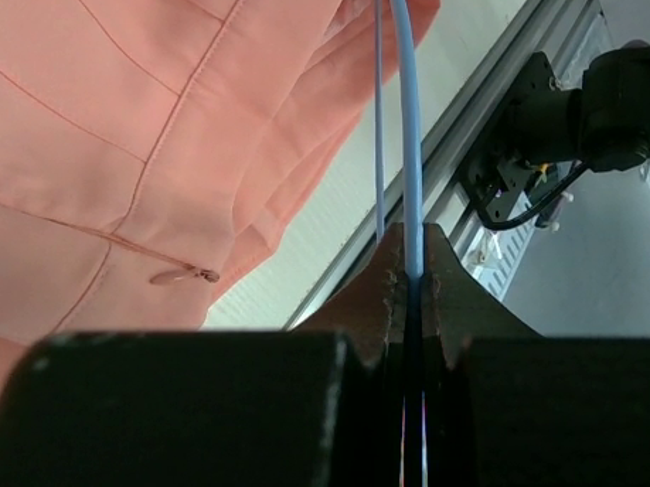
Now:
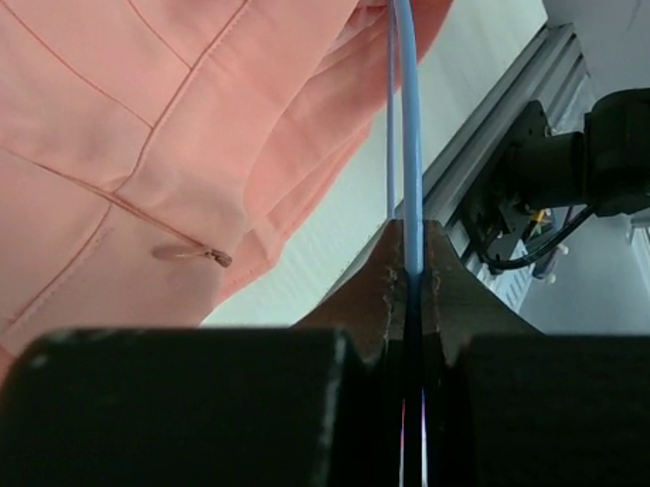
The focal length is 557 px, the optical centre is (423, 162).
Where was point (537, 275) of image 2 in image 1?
[540, 224]
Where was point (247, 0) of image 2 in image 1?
[224, 23]
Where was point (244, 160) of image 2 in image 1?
[233, 173]
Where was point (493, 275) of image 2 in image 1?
[493, 231]
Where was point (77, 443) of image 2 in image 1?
on the gripper
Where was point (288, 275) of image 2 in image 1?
[290, 255]
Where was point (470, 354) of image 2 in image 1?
on the gripper
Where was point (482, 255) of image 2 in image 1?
[481, 212]
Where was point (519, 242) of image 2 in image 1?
[520, 196]
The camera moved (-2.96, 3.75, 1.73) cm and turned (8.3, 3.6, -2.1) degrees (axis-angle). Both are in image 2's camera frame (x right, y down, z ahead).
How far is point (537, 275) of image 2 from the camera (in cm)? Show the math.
Same point in image 1: (540, 224)
Lens distortion: small
With the camera's turn undone = (540, 224) rotated by (-8.3, -3.6, 2.1) degrees = (503, 310)
Shift in y = 310 − 275 = 35 px
Pixels from centre = 310 − 162 = 148 px
Depth = (focal length × move down − pixels from centre × move ahead) ÷ shift = (557 × 3.75 − 148 × 1.73) ÷ 35 = (2088.75 − 256.04) ÷ 35 = 1832.71 ÷ 35 = 52.4 cm
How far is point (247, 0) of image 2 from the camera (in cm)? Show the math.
Same point in image 1: (224, 23)
Lens distortion: small
With the camera's turn undone = (224, 23) rotated by (-8.3, -3.6, 2.1) degrees = (193, 96)
Shift in y = 96 − 0 = 96 px
Pixels from centre = 96 − 162 = -66 px
Depth = (focal length × move down − pixels from centre × move ahead) ÷ shift = (557 × 3.75 − (-66) × 1.73) ÷ 96 = (2088.75 − (-114.18)) ÷ 96 = 2202.93 ÷ 96 = 22.9 cm
